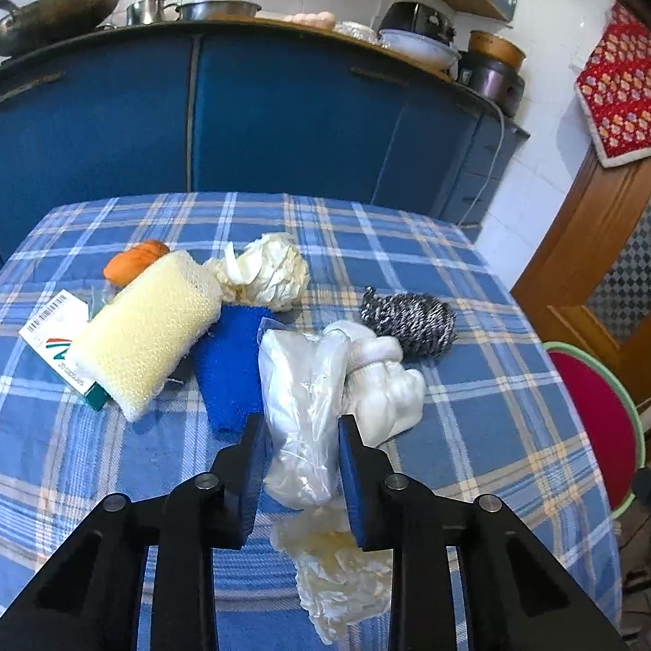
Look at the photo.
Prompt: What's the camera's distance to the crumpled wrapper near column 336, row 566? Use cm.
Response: 8.8 centimetres

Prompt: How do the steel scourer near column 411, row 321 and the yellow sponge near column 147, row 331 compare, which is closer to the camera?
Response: The yellow sponge

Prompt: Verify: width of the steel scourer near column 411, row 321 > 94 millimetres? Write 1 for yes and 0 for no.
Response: 0

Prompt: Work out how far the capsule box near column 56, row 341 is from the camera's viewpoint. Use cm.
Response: 14.7 centimetres

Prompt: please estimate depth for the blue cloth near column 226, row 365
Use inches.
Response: 6.0 inches

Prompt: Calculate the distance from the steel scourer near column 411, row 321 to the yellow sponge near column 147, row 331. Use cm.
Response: 15.3 centimetres

